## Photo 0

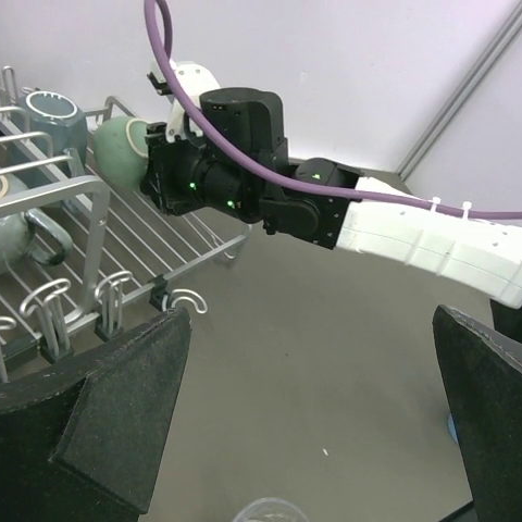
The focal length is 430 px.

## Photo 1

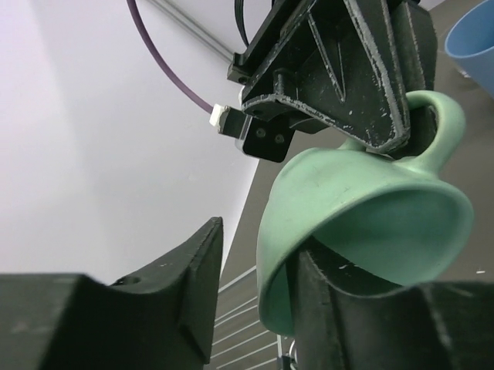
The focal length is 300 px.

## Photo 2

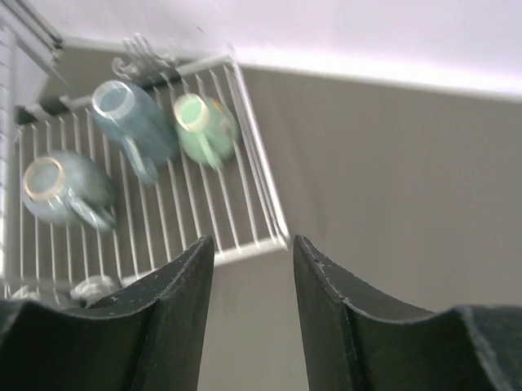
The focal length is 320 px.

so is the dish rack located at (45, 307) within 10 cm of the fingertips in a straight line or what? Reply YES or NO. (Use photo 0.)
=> NO
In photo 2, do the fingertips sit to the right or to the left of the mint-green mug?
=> right
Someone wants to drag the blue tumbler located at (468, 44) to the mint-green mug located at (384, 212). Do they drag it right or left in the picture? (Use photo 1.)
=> left
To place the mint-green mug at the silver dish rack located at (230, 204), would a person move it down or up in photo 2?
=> down
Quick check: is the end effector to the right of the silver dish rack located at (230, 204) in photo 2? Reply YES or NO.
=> YES
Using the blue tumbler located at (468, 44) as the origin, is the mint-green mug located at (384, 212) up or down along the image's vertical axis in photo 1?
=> down
